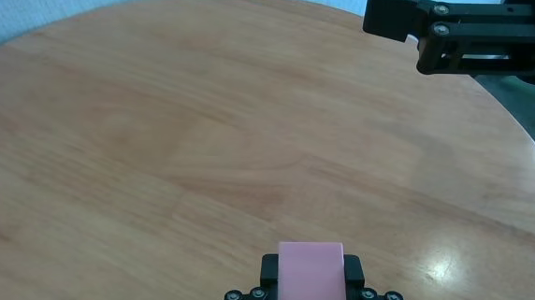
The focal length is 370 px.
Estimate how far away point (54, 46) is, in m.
0.386
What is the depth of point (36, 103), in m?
0.337
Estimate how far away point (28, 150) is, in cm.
30.5
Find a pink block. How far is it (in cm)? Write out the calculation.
Location: (311, 283)
Edges: (278, 282), (344, 282)
Apparent size = 344 - 278 = 66 px
Physical size ~ 2.8 cm
Distance from the camera = focal length * physical size / apparent size = 370 * 2.8 / 66 = 15.7 cm
